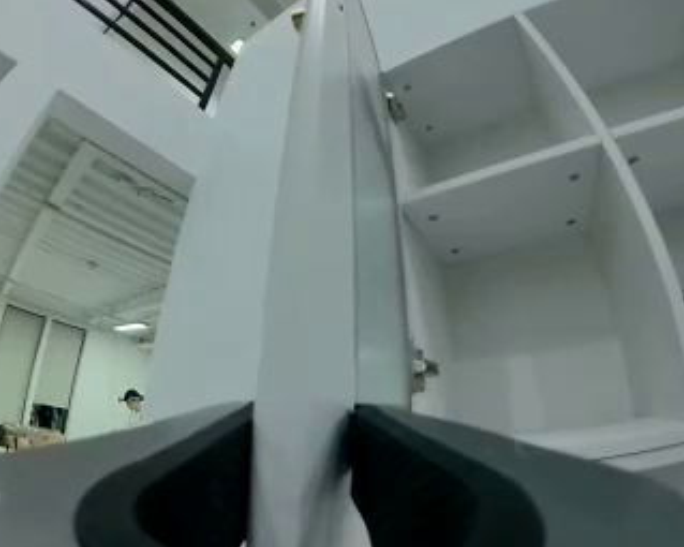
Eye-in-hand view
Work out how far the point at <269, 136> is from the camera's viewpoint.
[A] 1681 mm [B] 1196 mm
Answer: B
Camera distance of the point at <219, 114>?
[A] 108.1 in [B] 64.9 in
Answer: B
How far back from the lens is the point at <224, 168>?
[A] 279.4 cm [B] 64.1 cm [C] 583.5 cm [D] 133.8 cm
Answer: D
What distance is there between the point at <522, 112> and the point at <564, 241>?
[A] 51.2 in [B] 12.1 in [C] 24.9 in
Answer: B
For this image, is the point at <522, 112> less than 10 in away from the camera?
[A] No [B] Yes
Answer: A
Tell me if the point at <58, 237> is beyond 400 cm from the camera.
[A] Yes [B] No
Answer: B
